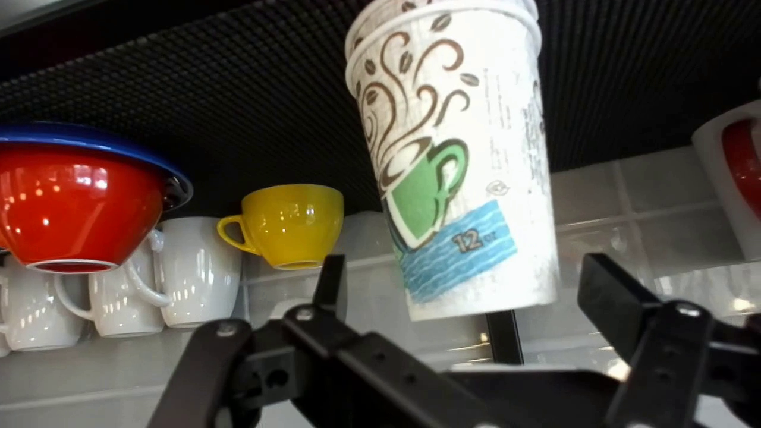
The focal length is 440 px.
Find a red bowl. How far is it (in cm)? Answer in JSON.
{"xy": [77, 202], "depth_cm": 23.1}
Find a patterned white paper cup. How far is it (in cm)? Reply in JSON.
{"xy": [464, 178], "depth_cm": 15.6}
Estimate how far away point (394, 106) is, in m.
0.167
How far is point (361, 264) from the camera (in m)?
0.455
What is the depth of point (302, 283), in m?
0.469
